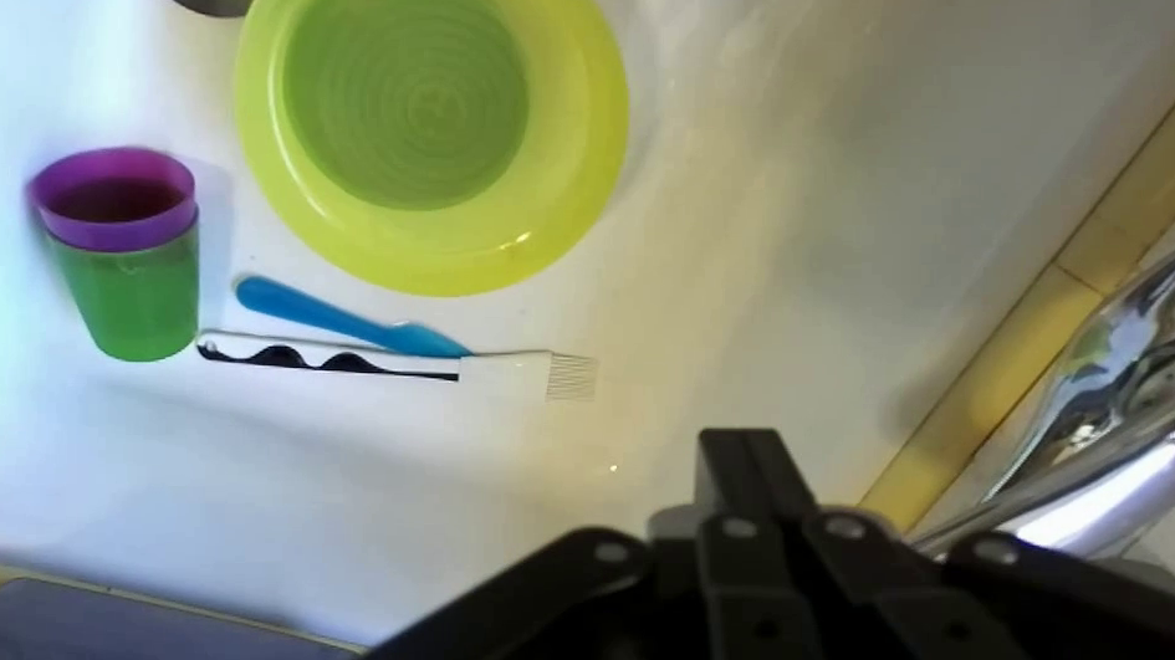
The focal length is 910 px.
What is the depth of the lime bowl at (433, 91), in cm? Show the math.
Actual size ≈ 18.6 cm
Opposite edges: (238, 121), (627, 121)
Apparent size = 627 − 238 = 389 px
Distance from the camera = focal length × actual size / apparent size = 910 × 18.6 / 389 = 43.5 cm
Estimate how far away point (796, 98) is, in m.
0.50
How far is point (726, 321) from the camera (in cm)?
57.0
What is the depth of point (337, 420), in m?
0.60
